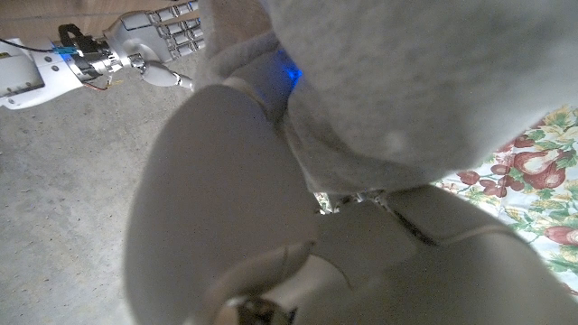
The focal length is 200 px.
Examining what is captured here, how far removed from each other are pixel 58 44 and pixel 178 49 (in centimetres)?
18.2

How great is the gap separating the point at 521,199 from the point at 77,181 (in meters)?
1.295

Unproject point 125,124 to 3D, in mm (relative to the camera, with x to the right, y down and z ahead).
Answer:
(-634, -172, 774)

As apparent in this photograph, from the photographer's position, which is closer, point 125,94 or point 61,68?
point 61,68

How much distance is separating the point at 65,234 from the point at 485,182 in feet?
4.136

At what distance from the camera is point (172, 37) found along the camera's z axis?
42.1cm

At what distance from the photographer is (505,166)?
496mm

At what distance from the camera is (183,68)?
0.869 m

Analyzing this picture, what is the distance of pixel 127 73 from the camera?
779 millimetres

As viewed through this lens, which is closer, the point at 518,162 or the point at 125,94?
the point at 518,162

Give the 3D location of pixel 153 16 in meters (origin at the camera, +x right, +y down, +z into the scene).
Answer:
(-0.274, -0.287, 0.401)

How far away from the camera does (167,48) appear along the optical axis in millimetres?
426

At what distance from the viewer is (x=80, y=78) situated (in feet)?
1.159

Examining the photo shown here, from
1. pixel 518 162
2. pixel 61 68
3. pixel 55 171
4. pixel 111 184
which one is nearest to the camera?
pixel 61 68

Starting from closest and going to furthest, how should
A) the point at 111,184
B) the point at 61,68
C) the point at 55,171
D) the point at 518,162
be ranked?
1. the point at 61,68
2. the point at 518,162
3. the point at 55,171
4. the point at 111,184

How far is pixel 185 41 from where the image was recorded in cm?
43.7

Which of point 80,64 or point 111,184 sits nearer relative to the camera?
point 80,64

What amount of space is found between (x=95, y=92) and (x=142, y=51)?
0.489 meters

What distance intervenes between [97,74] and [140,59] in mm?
78

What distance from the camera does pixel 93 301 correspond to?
0.701 meters

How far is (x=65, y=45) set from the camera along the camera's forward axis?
0.319 metres

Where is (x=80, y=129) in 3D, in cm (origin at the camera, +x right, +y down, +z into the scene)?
(-70.3, -13.3, 67.3)

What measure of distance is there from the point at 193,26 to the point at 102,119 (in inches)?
21.71
